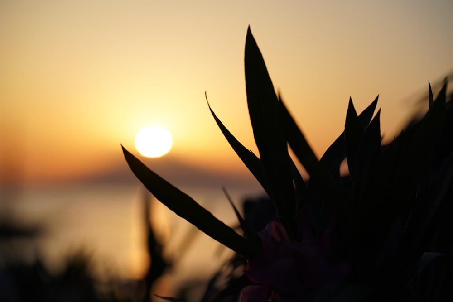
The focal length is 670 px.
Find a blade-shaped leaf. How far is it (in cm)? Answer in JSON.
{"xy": [269, 133], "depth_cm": 41.3}
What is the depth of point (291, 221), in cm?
42.8
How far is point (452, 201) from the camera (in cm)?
42.9
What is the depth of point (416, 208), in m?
0.435
